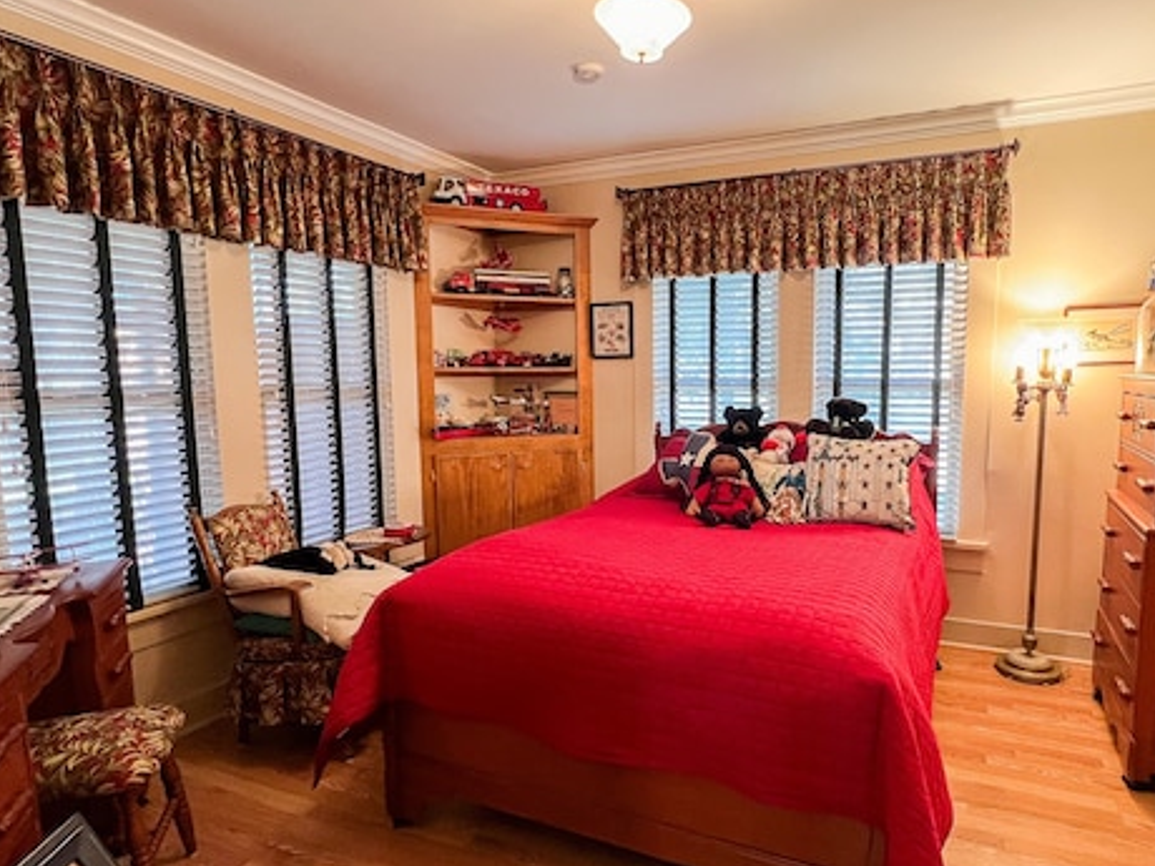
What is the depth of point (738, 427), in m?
3.451
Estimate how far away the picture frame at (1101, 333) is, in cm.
328.3
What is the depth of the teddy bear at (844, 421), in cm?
330.2
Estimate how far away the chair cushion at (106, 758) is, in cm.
181.2
